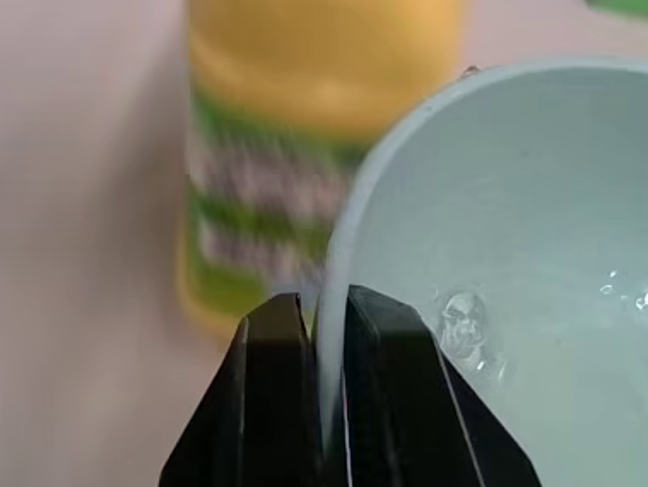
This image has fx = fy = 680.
Which is closest to the camera between the point at (530, 475) and the point at (573, 368)?
Answer: the point at (530, 475)
does the camera sit more than 30 cm from the point at (534, 255)
(Y/N)
Answer: N
Measure how far the point at (395, 482) and the point at (530, 475) are from each other.
Answer: 1.3 cm
